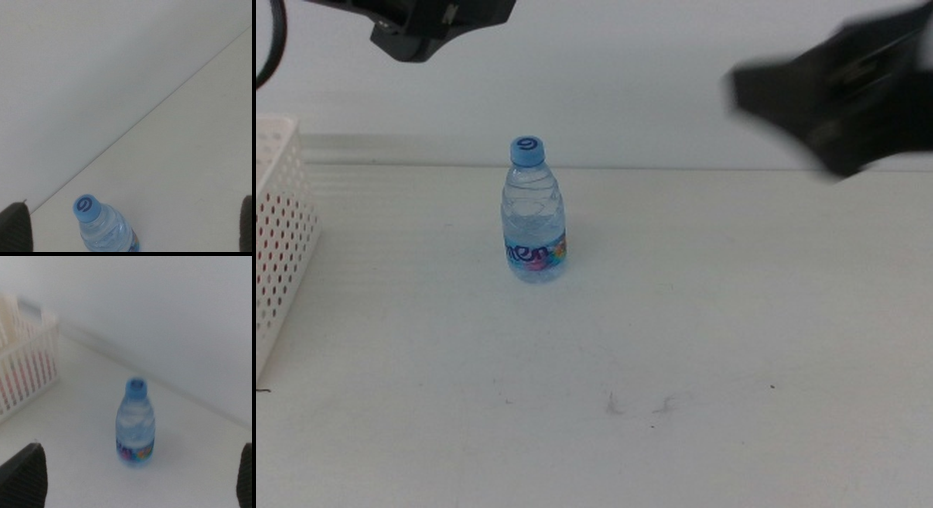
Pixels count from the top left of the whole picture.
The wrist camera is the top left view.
How distant is the bottle near (105, 236) from the gripper fingertips (inches)? No need to be exact.

Around 13 in to the bottle near (105, 236).

